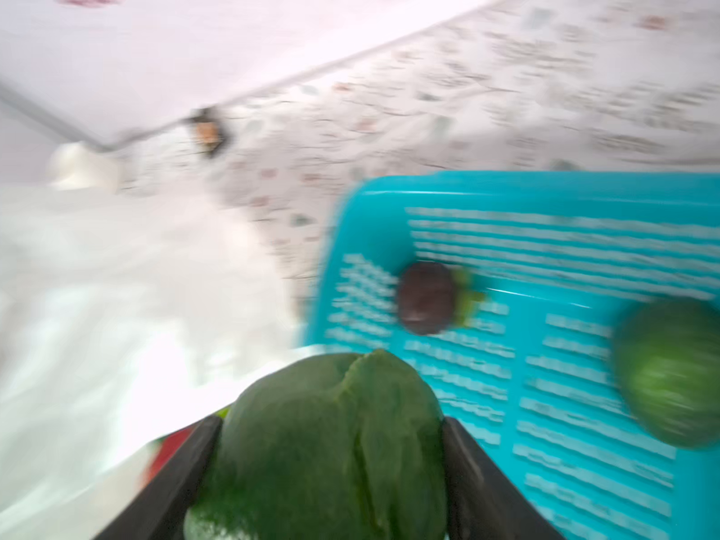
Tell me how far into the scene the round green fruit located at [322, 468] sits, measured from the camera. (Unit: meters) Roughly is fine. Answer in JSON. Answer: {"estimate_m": 0.07}
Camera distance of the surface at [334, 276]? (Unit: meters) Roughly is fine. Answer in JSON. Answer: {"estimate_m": 0.22}
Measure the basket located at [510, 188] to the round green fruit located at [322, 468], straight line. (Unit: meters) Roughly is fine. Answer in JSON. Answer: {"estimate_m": 0.17}
